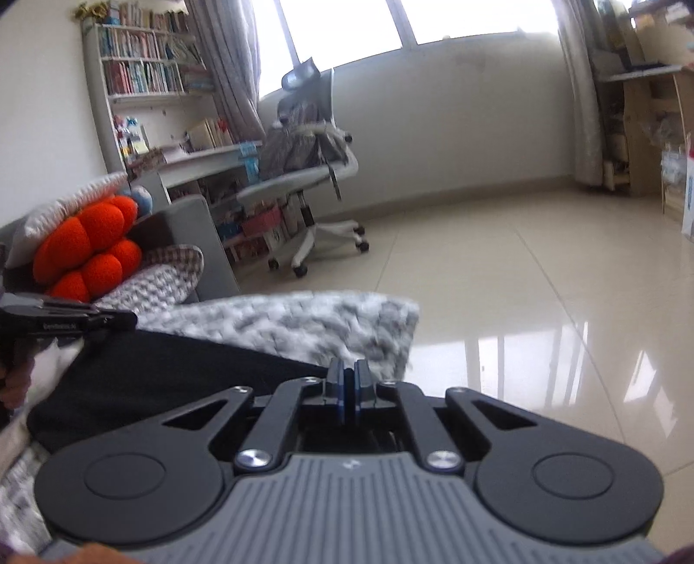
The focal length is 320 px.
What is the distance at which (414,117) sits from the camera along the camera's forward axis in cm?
183.2

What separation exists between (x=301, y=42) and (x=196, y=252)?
1.921 m

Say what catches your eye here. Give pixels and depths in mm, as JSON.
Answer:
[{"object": "grey sofa", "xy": [190, 226], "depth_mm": 842}, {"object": "orange cushion", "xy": [87, 247], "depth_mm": 611}, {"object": "bookshelf", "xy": [143, 65], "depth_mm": 1274}, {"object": "white desk", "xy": [203, 160], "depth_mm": 1475}]

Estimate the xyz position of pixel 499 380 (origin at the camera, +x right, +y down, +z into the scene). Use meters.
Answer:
(0.329, 0.201, 0.632)

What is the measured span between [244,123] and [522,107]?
183.4 centimetres

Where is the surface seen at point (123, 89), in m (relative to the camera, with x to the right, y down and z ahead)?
(-1.222, -1.080, 1.176)

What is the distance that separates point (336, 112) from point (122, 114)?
1380 millimetres

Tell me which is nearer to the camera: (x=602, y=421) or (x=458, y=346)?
(x=602, y=421)

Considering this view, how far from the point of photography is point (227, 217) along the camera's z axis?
202.4 cm

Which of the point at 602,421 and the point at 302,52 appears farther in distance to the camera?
the point at 302,52

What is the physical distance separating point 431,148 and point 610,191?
4.015 ft

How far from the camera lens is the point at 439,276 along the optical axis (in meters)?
1.146

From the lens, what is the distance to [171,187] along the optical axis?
140.5cm

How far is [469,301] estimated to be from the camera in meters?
0.948

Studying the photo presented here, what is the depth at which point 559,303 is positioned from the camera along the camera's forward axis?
78.0cm

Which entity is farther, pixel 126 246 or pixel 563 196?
pixel 563 196

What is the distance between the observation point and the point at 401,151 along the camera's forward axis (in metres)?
1.963

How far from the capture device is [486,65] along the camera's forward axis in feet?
5.008
